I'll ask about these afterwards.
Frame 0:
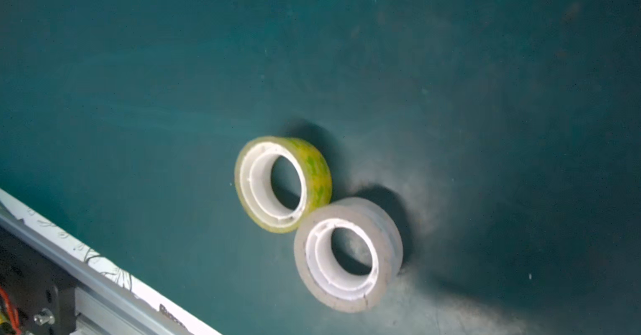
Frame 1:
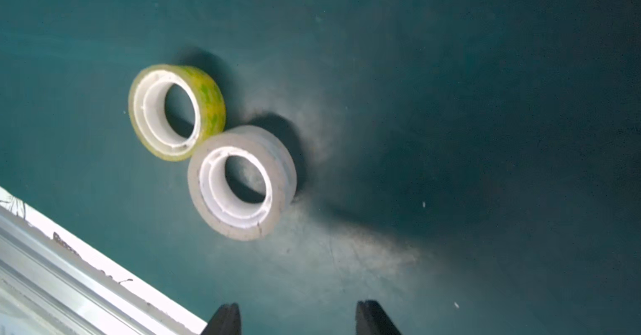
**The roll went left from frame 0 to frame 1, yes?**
yes

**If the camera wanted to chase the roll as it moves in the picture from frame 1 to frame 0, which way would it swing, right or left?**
right

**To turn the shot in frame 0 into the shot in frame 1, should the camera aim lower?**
yes

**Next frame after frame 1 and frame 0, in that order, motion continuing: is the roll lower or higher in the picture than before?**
lower

